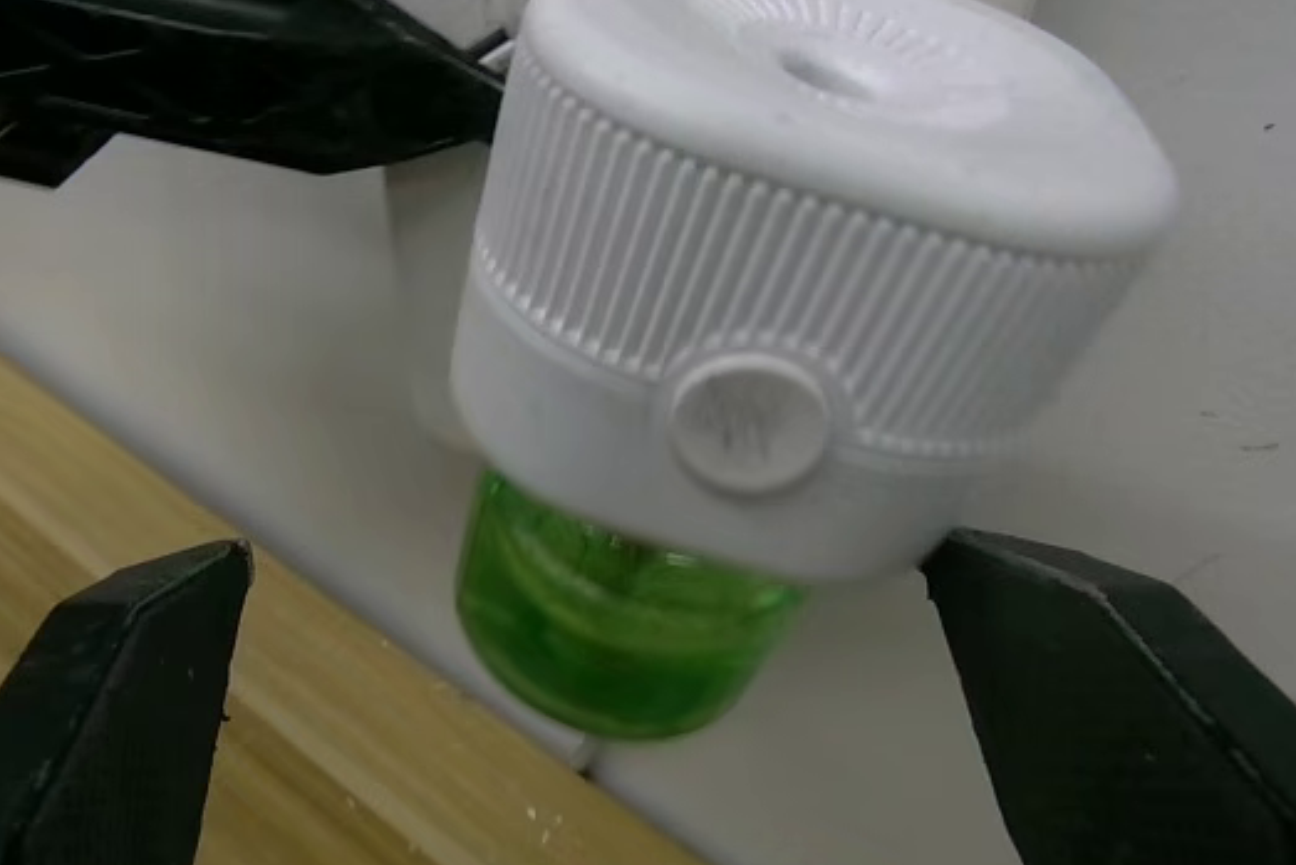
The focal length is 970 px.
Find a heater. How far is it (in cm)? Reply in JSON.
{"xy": [806, 244], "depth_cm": 7.1}
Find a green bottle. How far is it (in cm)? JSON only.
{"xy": [620, 613], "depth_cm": 11.4}
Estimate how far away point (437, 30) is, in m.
0.130
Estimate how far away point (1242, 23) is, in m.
0.126
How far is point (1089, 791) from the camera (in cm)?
7.4
